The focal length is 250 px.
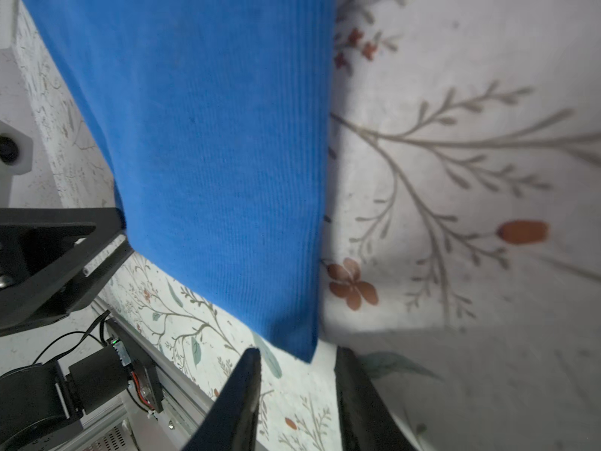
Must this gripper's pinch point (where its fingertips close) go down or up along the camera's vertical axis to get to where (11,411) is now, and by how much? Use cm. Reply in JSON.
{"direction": "down", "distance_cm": 12.8}

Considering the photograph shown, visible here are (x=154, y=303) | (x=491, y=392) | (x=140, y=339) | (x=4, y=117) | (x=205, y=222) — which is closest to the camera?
(x=491, y=392)

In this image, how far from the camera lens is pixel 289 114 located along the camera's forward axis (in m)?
0.075

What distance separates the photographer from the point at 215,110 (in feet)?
0.268

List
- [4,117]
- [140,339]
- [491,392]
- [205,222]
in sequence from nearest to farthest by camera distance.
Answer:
[491,392] < [205,222] < [140,339] < [4,117]

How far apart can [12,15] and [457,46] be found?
1.834 ft

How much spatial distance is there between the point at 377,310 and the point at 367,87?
6.3cm

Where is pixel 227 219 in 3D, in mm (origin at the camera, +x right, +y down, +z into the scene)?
(-29, -3, 101)

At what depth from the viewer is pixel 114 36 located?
0.097 meters

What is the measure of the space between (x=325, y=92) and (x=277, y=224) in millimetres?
44

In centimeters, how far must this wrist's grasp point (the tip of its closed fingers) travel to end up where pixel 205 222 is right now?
6.4

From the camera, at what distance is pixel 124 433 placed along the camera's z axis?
2.160 feet

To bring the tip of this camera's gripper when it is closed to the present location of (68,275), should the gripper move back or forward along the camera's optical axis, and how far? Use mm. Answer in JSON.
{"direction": "forward", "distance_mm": 57}

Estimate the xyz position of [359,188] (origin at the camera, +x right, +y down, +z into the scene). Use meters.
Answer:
(0.018, -0.011, 0.076)

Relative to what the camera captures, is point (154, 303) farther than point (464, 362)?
Yes

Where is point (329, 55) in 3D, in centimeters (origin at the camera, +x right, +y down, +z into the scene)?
(0.8, -4.3, 6.6)

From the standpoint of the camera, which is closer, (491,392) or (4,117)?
(491,392)

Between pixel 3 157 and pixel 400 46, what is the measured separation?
0.894 ft

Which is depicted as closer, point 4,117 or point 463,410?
point 463,410

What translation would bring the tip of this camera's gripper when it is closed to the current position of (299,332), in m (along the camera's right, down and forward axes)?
(0.001, -0.009, 0.005)

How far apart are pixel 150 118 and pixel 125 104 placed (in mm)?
22

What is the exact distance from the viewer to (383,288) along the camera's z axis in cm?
7.9

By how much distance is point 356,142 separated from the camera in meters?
0.073

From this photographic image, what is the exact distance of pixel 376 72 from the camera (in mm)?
64

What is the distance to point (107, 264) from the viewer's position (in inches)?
7.56

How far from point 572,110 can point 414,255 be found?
0.041 meters

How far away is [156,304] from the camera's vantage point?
0.799 feet
